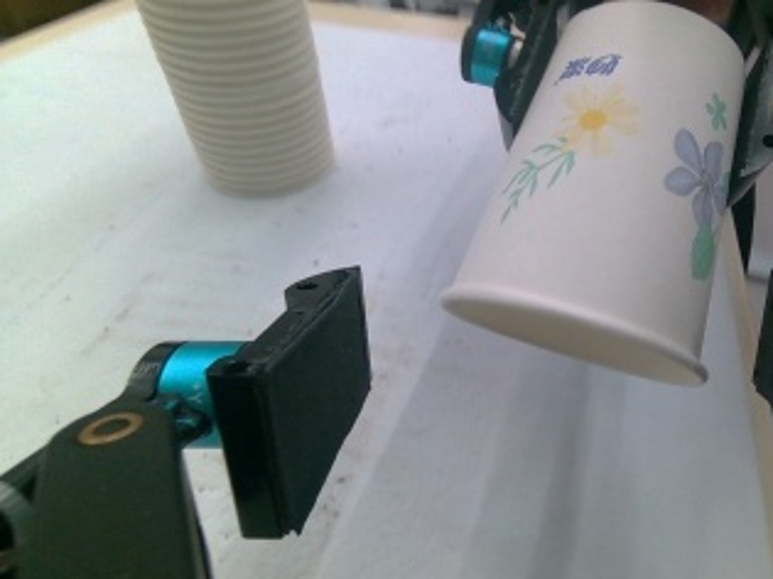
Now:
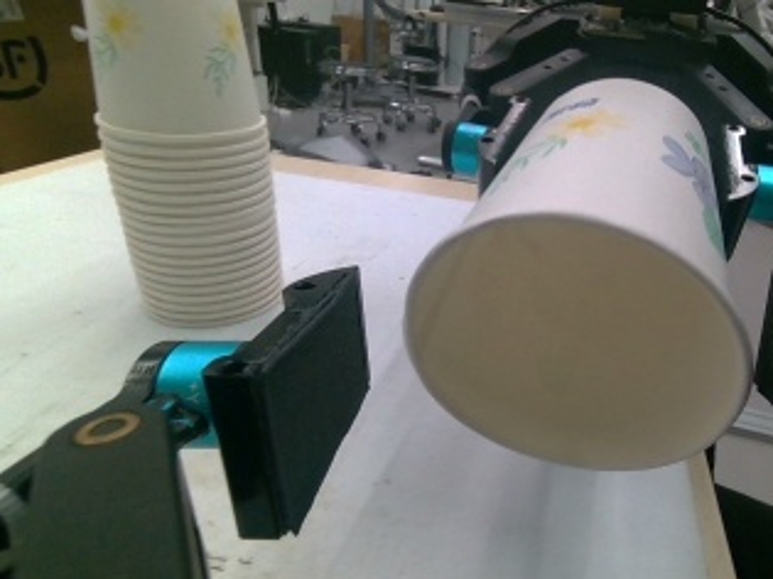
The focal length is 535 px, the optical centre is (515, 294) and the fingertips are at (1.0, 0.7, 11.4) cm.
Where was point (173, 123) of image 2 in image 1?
out of view
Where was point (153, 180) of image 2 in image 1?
[194, 46]
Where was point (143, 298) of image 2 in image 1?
[203, 167]
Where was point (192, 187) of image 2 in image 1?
[234, 53]
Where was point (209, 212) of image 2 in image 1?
[256, 79]
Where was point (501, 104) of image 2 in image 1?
out of view
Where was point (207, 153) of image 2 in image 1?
[246, 14]
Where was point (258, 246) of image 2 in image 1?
[307, 112]
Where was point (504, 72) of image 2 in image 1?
out of view
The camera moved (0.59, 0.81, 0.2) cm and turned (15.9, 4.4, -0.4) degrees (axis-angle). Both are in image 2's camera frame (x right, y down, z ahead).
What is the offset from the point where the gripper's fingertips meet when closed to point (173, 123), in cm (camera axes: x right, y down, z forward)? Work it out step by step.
Match in image 1: out of view, so can't triangulate
Depth ≈ 23.2 cm
Right of the camera ≈ -15.1 cm
Down from the camera ≈ -7.5 cm
Offset = (right, down, depth) − fingertips = (-15.1, -7.5, 23.2) − (1.0, 0.7, 11.4) = (-16.1, -8.2, 11.8) cm
Is that point where the fingertips would close? no
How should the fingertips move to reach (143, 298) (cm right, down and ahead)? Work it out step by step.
Match in image 1: (203, 167)
Lens distortion: small
With the camera's turn undone = (203, 167) rotated by (-15.9, -4.4, 0.4) degrees = (155, 313)
Parallax in y = 313 − 298 = 15 px
Pixels from centre = 313 − 294 = 19 px
Depth = (focal length × move down − pixels from centre × move ahead) / parallax = (535 × 0.81 − 19 × 0.2) / 15 = (433.35 − 3.8) / 15 = 429.55 / 15 = 28.6 cm
Right of the camera ≈ -20.1 cm
Down from the camera ≈ 0.2 cm
Offset = (right, down, depth) − fingertips = (-20.1, 0.2, 28.6) − (1.0, 0.7, 11.4) = (-21.1, -0.5, 17.2) cm
Is that point where the fingertips would close? no
